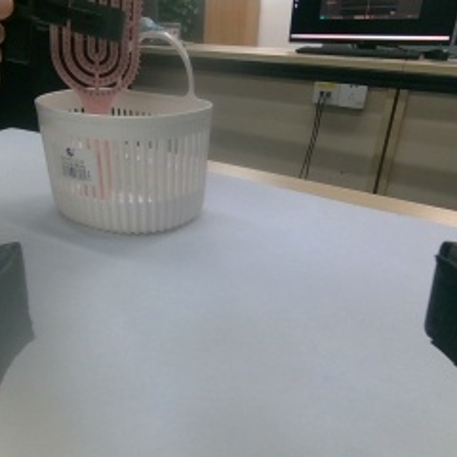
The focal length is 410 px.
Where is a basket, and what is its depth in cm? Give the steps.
Location: (126, 172)
Edges: (46, 153), (210, 121)
Apparent span = sqrt((210 - 46)^2 + (153 - 121)^2) = 167 px
True span ≈ 14.0 cm
Distance from the camera = focal length * true span / apparent span = 410 * 14.0 / 167 = 34.4 cm
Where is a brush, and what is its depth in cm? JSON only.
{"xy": [98, 48], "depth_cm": 33.5}
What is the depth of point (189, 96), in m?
0.369
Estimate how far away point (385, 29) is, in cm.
155.0
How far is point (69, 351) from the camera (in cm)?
22.7
